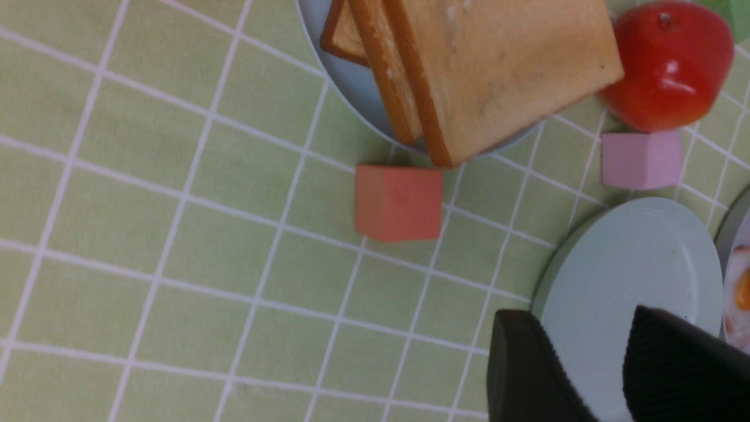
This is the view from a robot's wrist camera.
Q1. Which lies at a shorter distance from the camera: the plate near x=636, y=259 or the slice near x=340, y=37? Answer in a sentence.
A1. It's the slice.

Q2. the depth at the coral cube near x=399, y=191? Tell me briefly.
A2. Roughly 25.7 centimetres from the viewpoint.

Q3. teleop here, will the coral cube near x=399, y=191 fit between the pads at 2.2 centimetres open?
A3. no

